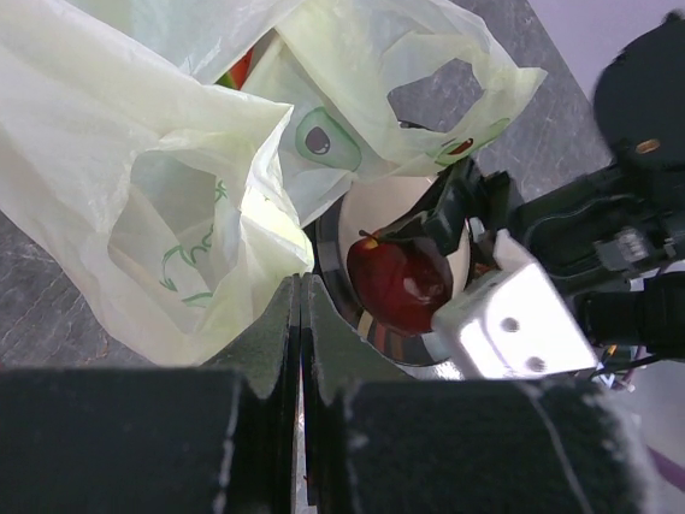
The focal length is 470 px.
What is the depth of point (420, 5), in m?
0.289
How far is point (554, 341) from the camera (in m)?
0.181
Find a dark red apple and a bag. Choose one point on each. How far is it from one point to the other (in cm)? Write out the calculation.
Dark red apple: at (402, 279), depth ≈ 32.9 cm
Bag: at (57, 113), depth ≈ 20.0 cm
Gap across the image ≈ 19.3 cm
Depth gap = 32.9 − 20.0 = 12.9 cm
Distance = √(gap across the image² + depth gap²) = √(19.3² + 12.9²) = 23.2 cm
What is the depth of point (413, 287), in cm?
32.6
